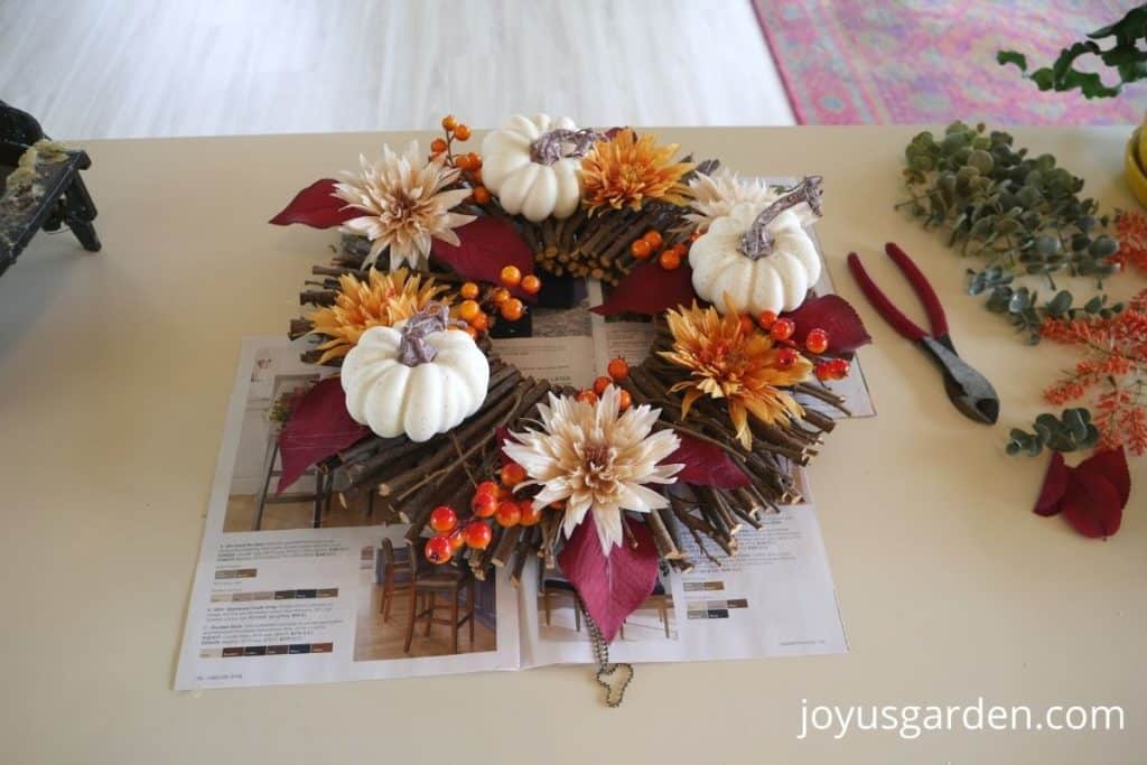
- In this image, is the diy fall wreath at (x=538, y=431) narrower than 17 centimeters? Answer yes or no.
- no
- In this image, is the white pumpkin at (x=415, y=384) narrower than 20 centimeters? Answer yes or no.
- yes
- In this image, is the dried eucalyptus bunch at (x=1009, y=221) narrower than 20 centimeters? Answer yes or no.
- yes
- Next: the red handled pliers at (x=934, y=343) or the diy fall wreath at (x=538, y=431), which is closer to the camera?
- the diy fall wreath
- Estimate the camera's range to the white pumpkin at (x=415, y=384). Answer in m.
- around 0.61 meters
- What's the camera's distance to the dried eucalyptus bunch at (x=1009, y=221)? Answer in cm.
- around 82 centimeters
